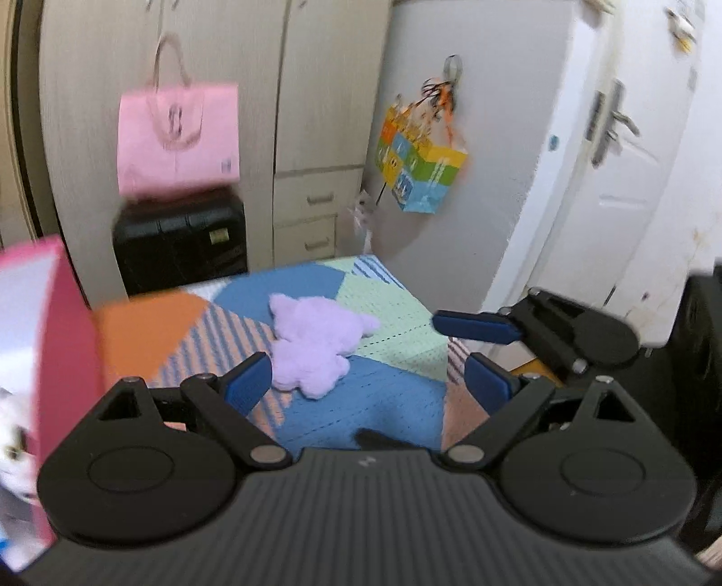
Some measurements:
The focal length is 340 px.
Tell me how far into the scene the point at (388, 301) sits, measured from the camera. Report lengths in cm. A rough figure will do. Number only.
37

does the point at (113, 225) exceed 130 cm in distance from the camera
No.

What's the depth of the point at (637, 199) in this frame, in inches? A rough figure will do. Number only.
34

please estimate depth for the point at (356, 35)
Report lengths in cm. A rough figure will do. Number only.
85

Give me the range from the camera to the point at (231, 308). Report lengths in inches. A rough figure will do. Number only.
13

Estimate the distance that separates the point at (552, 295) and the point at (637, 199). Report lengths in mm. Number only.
1095

